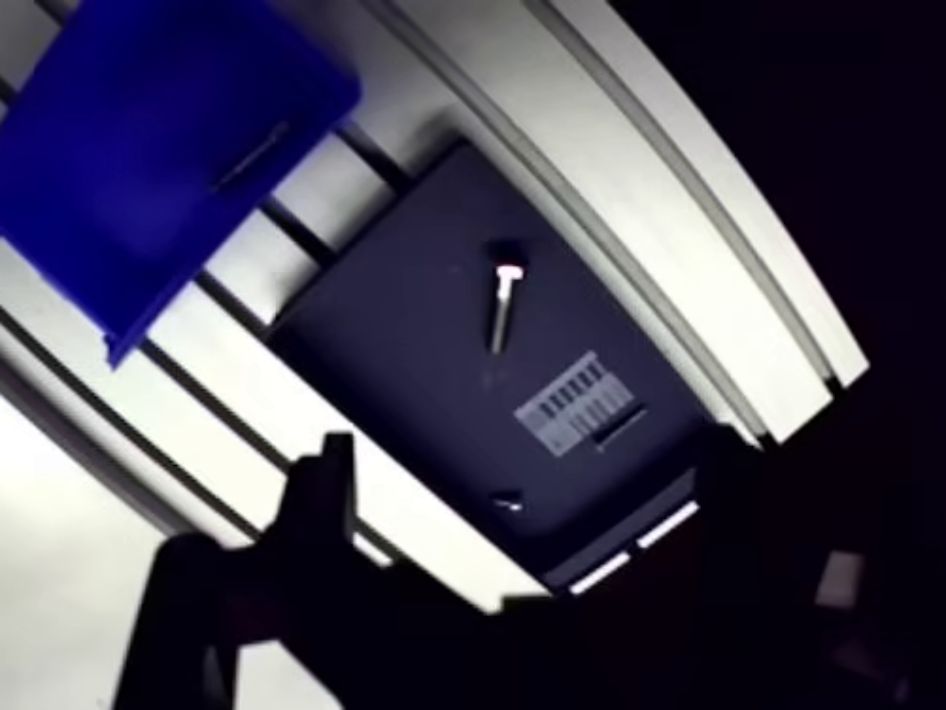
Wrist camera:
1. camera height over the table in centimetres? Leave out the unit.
32.3
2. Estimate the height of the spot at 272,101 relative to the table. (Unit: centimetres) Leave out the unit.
0.0
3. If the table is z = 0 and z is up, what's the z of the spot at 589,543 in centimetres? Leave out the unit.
1.6
